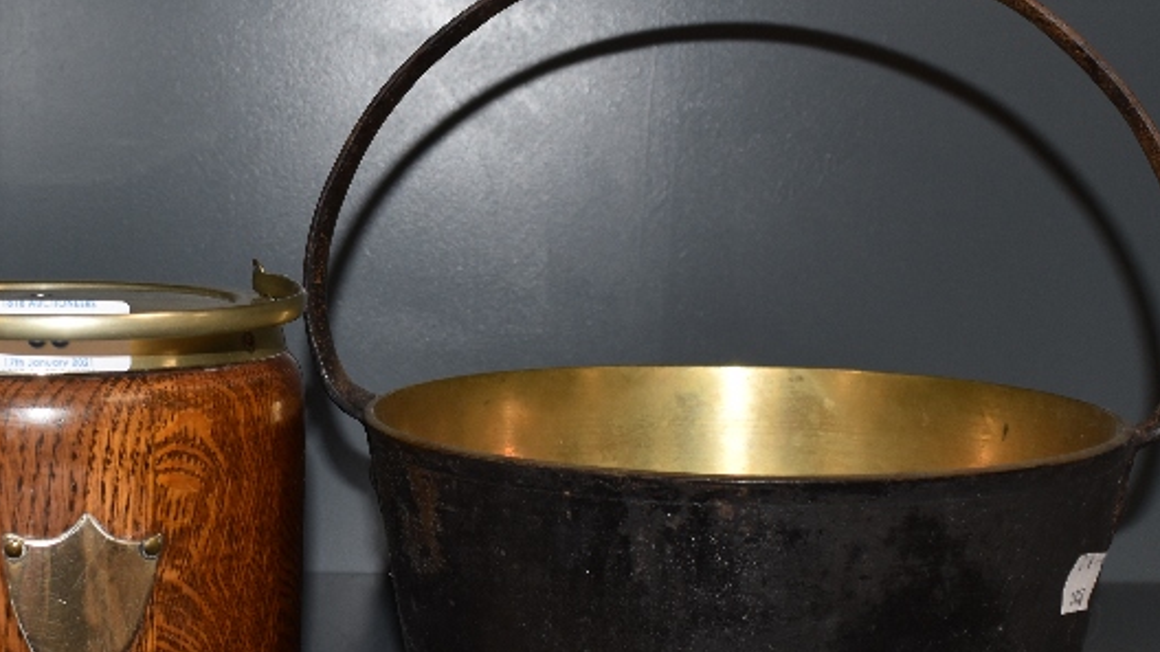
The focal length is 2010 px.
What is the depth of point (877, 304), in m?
0.991
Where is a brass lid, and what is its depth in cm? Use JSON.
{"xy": [40, 323], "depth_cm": 61.2}
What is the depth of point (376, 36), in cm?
97.2
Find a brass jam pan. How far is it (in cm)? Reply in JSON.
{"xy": [745, 552], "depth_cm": 60.9}
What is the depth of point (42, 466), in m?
0.608
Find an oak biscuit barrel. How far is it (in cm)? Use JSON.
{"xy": [36, 574], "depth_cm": 60.9}
